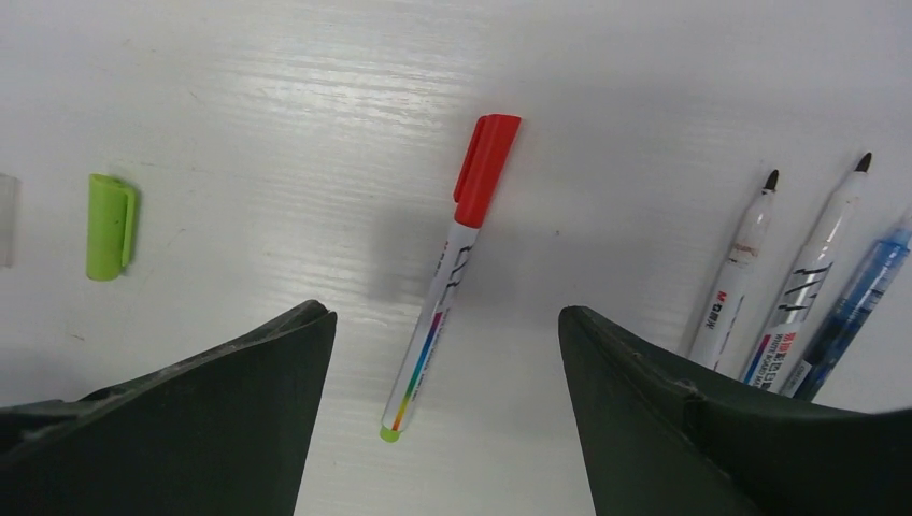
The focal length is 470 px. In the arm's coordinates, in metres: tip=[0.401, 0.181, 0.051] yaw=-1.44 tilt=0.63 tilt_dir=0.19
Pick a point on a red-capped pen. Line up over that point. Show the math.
Red-capped pen: pixel (452, 280)
Spot straight below the gripper: (449, 284)
Offset right in the image ≈ 0.001 m
Offset up in the image ≈ 0.002 m
Image right, in the arm's axes = (cos(yaw), sin(yaw)) = (cos(-1.44), sin(-1.44)) = (0.130, -0.991)
Image up, in the arm's axes = (-sin(yaw), cos(yaw)) = (0.991, 0.130)
Move = offset right × image right + offset up × image up = 0.001 × (0.130, -0.991) + 0.002 × (0.991, 0.130) = (0.002, -0.001) m
Goal = tip + move = (0.401, 0.181) + (0.002, -0.001) = (0.403, 0.180) m
Distance to move = √(0.002² + (-0.001)²) = 0.002 m
Already lined up (within 0.02 m)? 0.002 < 0.02, so yes
